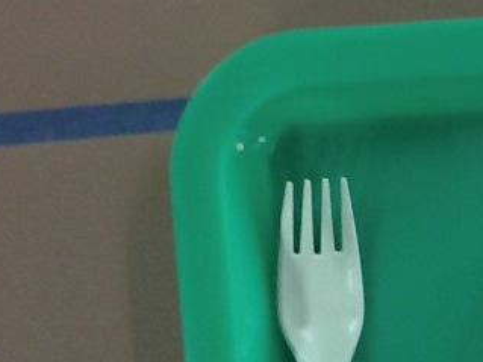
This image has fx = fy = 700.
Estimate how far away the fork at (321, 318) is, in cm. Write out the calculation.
Real size ≈ 2.5 cm
Opposite edges: (279, 318), (362, 318)
Size in pixels = 362 - 279 = 83 px
Depth = focal length · real size / size in pixels = 700 · 2.5 / 83 = 21.1 cm
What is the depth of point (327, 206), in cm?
20.8
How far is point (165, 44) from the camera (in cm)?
21.1
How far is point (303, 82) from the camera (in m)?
0.180
